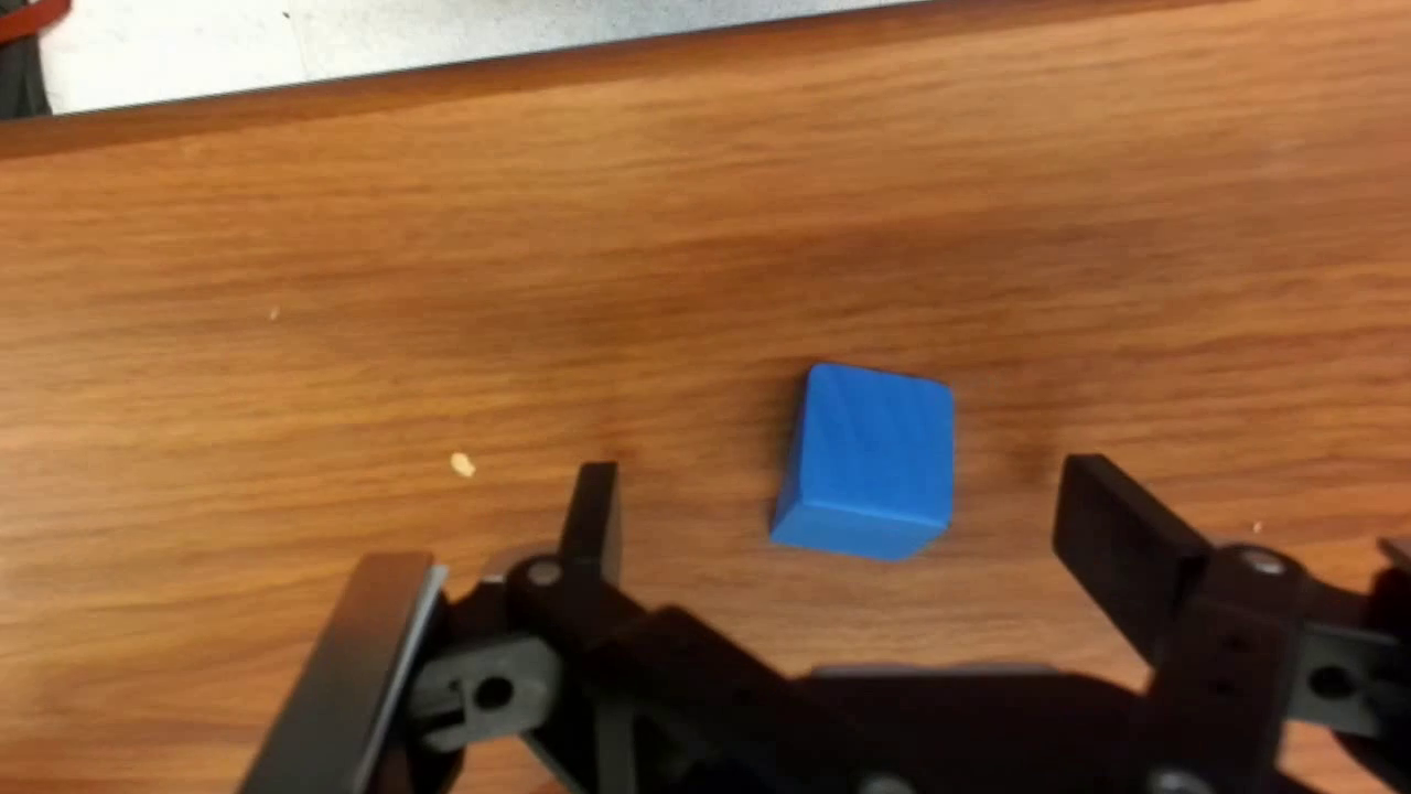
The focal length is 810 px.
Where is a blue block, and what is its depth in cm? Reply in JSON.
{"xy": [876, 455], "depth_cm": 15.6}
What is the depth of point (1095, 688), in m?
0.09
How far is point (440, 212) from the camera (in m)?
0.16
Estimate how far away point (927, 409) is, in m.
0.16
